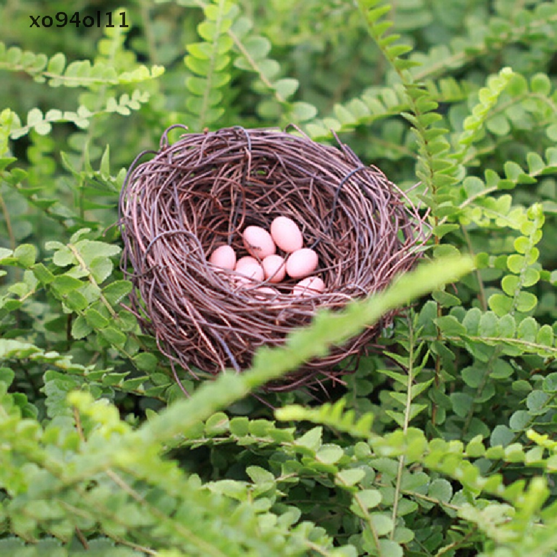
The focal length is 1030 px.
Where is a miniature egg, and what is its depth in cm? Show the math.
Position in the image: (286, 234)
Edges: (275, 218), (297, 249)
Apparent size = sqrt((297 - 275)**2 + (249 - 218)**2) = 38 px
Real size ~ 1.3 cm
Depth = focal length * real size / apparent size = 1030 * 1.3 / 38 = 35.2 cm
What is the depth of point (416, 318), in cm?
30.5
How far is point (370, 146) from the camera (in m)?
0.373
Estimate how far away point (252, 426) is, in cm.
27.1
